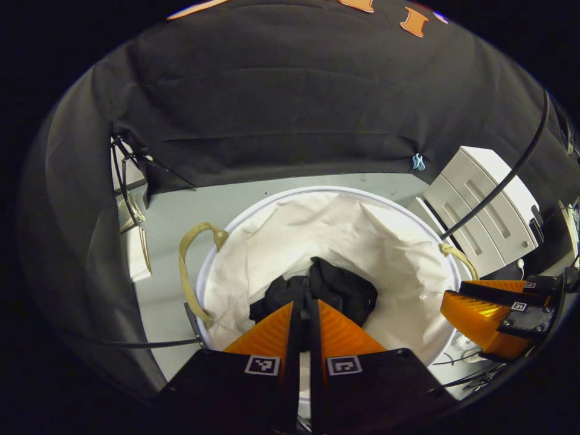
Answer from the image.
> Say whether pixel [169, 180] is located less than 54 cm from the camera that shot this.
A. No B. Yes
A
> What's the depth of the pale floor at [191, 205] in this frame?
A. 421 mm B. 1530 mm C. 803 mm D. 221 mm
C
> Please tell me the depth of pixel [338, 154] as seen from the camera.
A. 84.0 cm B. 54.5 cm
A
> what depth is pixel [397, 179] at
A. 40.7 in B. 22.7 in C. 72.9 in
A
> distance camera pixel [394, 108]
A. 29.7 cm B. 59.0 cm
B
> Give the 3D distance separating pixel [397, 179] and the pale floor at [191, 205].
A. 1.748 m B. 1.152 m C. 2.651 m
B
